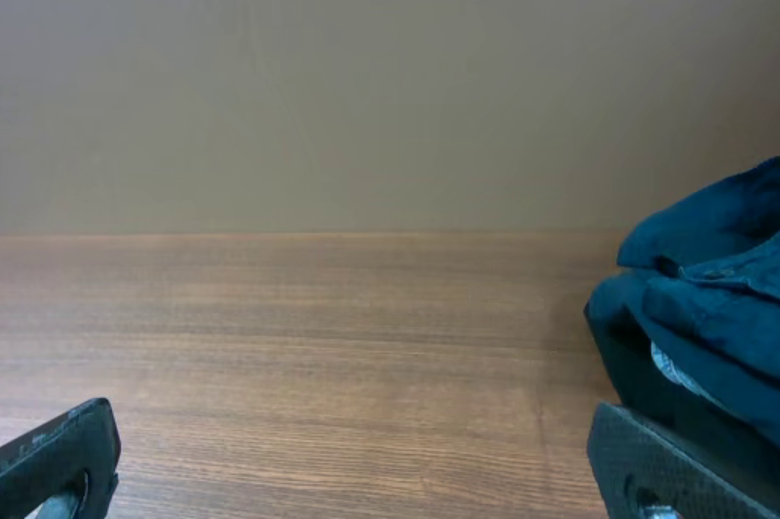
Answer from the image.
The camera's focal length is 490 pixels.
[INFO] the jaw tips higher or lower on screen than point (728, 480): higher
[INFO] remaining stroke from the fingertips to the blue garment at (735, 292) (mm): 158
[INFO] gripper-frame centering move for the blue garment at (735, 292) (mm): 199 right and 61 down
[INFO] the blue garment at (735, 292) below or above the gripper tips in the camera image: above
